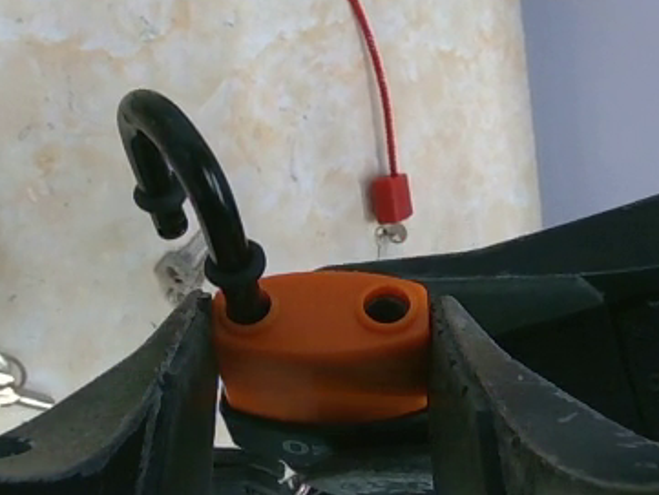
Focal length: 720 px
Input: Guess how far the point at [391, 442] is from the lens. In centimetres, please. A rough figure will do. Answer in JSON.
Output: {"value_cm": 14}
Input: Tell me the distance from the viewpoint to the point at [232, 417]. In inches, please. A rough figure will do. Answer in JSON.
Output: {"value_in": 6}
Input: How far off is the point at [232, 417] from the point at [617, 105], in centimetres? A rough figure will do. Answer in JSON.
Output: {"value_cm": 66}
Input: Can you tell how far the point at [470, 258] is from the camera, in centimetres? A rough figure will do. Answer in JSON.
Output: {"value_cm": 17}
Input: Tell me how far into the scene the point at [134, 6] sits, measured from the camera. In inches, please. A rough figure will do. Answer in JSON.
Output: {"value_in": 14}
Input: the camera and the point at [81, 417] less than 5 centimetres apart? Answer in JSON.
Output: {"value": false}
